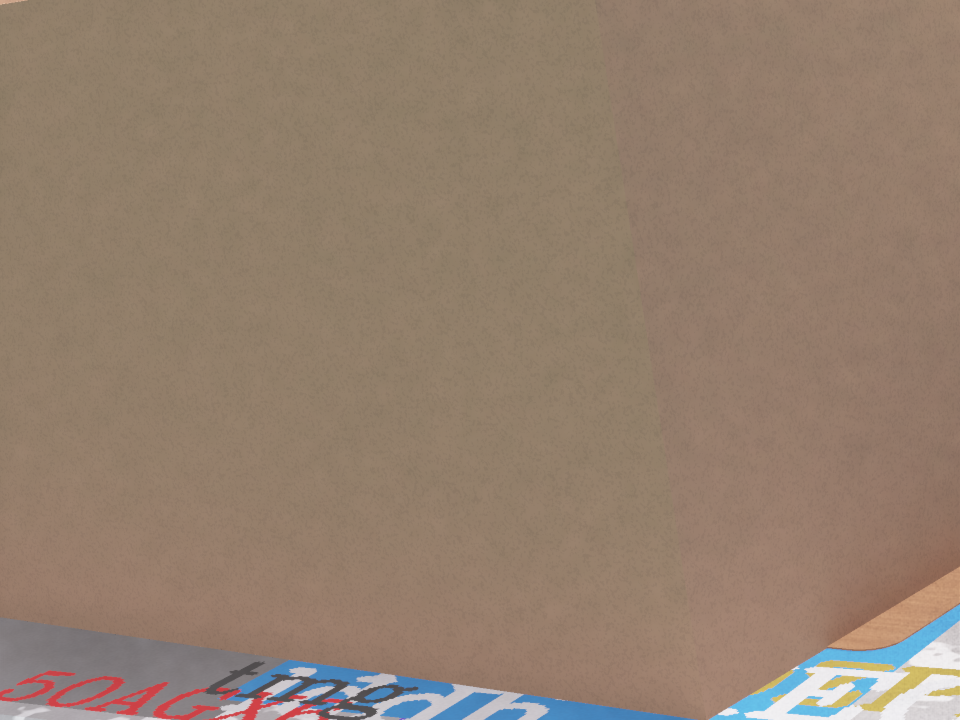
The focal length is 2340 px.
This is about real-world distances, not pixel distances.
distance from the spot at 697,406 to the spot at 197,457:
15.3 centimeters
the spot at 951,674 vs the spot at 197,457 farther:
The spot at 197,457
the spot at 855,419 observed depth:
53.5 centimeters
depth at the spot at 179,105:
56.0 centimeters
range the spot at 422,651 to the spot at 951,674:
12.5 centimeters
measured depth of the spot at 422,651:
55.1 centimeters
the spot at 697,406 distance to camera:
49.2 centimeters
